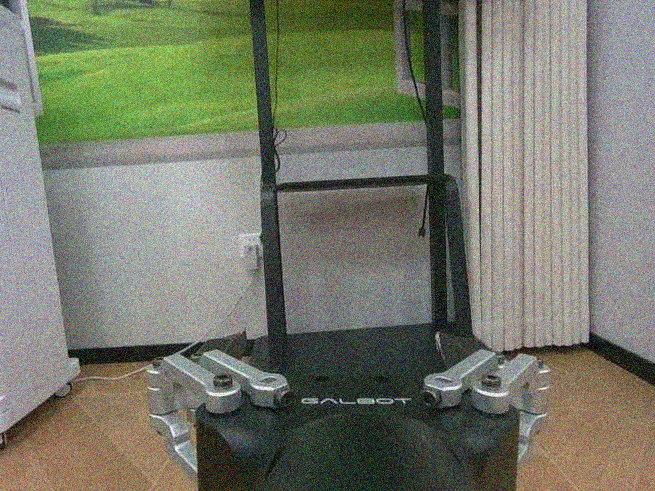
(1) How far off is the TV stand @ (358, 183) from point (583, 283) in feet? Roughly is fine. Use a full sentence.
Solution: The direct distance between point (583, 283) and the TV stand @ (358, 183) works out to 3 feet.
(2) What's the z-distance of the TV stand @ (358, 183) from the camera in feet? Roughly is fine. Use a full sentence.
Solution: Judging by eye, the TV stand @ (358, 183) is 3 feet from the camera.
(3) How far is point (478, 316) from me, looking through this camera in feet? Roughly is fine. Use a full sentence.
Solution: The camera is separated from point (478, 316) by 4 feet.
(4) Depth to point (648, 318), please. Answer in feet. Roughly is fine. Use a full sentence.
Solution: In camera coordinates, point (648, 318) has a depth of 4 feet.
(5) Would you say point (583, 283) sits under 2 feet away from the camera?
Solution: No.
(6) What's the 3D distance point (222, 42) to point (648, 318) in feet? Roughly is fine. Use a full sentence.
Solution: The real-world distance between point (222, 42) and point (648, 318) is approximately 5 feet.
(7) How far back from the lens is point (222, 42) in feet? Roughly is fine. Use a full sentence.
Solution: The distance from the camera to point (222, 42) is 4 feet.
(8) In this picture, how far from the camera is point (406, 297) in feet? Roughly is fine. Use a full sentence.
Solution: Point (406, 297) sits 5 feet from the camera.
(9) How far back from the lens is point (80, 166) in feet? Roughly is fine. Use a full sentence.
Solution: The distance from the camera to point (80, 166) is 4 feet.
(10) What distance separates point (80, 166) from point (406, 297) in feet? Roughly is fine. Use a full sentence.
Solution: The direct distance between point (80, 166) and point (406, 297) works out to 4 feet.
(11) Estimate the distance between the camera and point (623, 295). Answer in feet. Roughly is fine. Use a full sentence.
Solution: Judging by eye, point (623, 295) is 4 feet from the camera.
